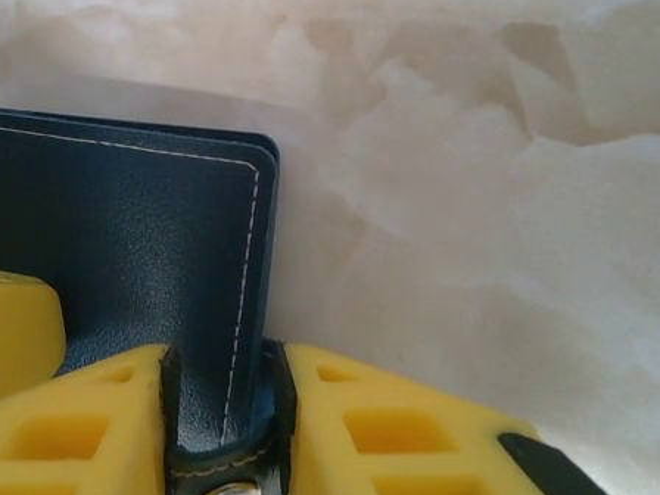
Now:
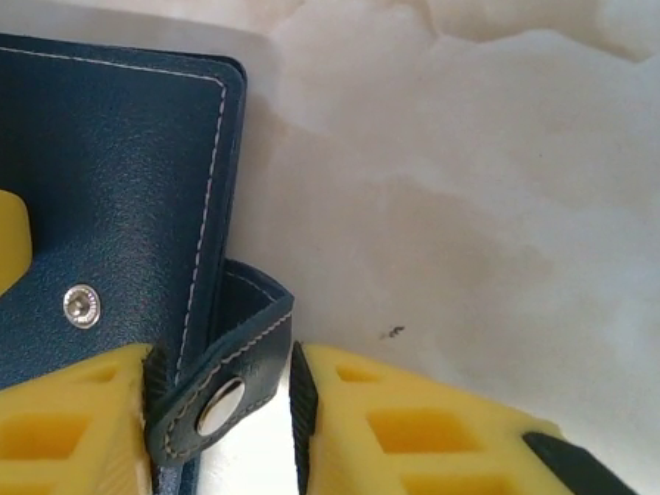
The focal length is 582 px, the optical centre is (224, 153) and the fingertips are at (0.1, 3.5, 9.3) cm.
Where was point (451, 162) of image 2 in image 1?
[548, 273]
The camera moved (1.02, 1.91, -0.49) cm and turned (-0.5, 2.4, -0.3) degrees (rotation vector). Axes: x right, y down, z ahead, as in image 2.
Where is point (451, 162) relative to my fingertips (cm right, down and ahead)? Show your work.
Same point in image 1: (548, 273)
Lens distortion: small
Without the rotation = (548, 273) rotated by (0.5, -2.4, 0.3) degrees = (516, 267)
Parallax in y = 267 - 162 = 105 px
Pixels from centre = 267 - 153 = 114 px
Depth = (focal length * move down - pixels from centre * move ahead) / parallax = (582 * 1.91 - 114 * (-0.49)) / 105 = (1111.62 - (-55.86)) / 105 = 1167.48 / 105 = 11.1 cm
Right of the camera = (x - centre x) * depth / focal length = (451 - 224) * 11.1 / 582 = 4.3 cm
Down from the camera = (y - centre y) * depth / focal length = (162 - 153) * 11.1 / 582 = 0.2 cm
Offset = (right, down, depth) - fingertips = (4.3, 0.2, 11.1) - (0.1, 3.5, 9.3) = (4.2, -3.3, 1.8) cm
Between the fingers? no
